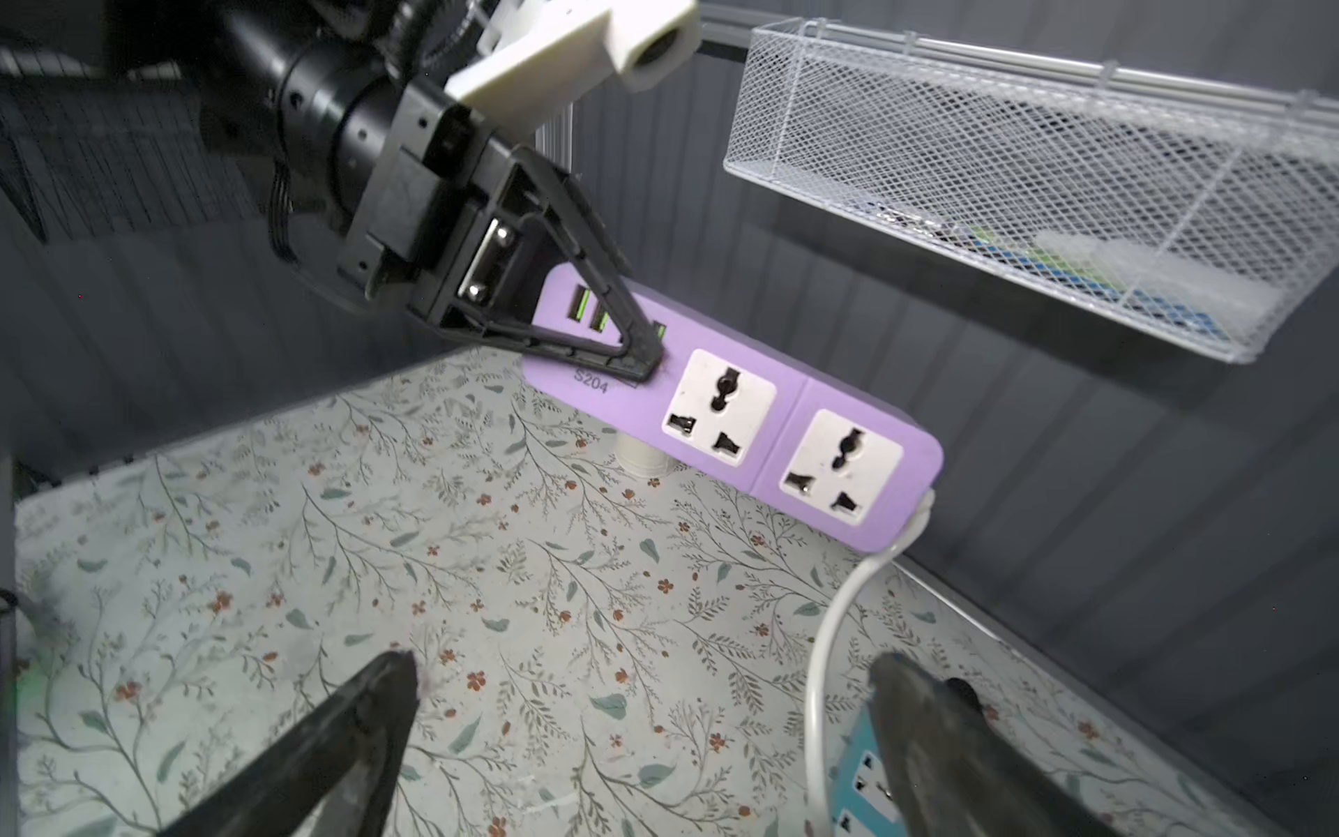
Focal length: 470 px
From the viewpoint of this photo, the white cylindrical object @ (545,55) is 15.1 centimetres away.
